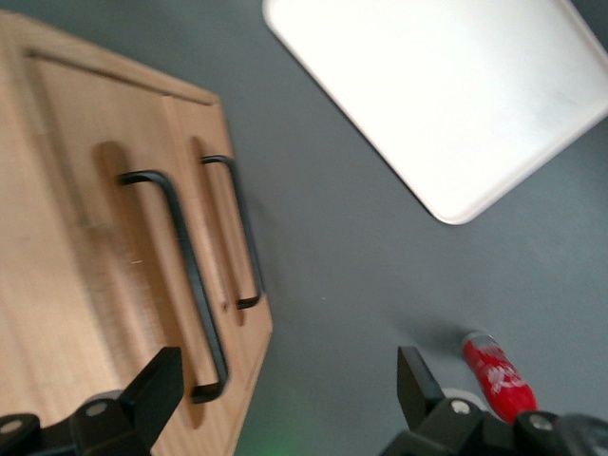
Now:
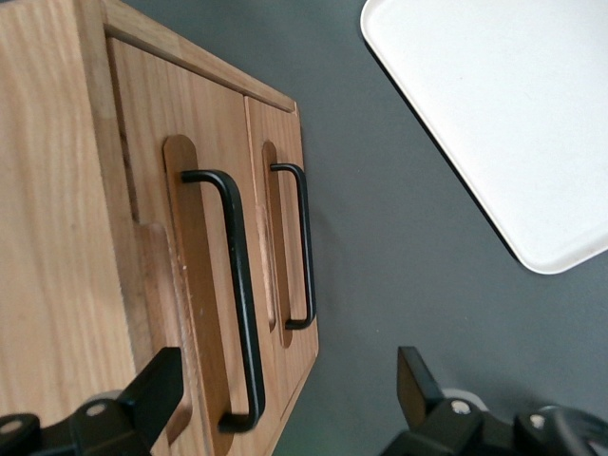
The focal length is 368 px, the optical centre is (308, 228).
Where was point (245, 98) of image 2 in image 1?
[167, 97]
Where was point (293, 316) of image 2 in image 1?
[243, 296]
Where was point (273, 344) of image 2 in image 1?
[228, 323]
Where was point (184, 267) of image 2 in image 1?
[136, 262]
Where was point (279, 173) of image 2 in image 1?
[210, 165]
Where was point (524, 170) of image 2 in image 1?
[428, 136]
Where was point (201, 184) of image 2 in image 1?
[140, 184]
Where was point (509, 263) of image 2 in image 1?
[426, 219]
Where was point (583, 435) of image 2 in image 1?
on the gripper
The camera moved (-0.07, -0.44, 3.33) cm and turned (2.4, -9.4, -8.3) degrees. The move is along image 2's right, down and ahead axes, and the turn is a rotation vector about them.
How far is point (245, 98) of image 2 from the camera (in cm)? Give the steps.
Match in image 1: (167, 97)
Lens distortion: small
Without the rotation = (167, 97) rotated by (-2.4, 9.4, 8.3) degrees = (252, 106)
Shift in y = 106 - 98 = 8 px, too small to triangulate
Depth ≈ 31.7 cm
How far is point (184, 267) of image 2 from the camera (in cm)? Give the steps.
Match in image 1: (136, 262)
Lens distortion: small
Without the rotation = (136, 262) rotated by (-2.4, 9.4, 8.3) degrees = (200, 255)
Shift in x = 200 - 184 = 16 px
Pixels from centre = 200 - 308 = -108 px
Depth = (focal length × move right - pixels from centre × move ahead) / shift = (368 × (-0.07) - (-108) × 3.33) / 16 = (-25.76 - (-359.64)) / 16 = 333.88 / 16 = 20.9 cm
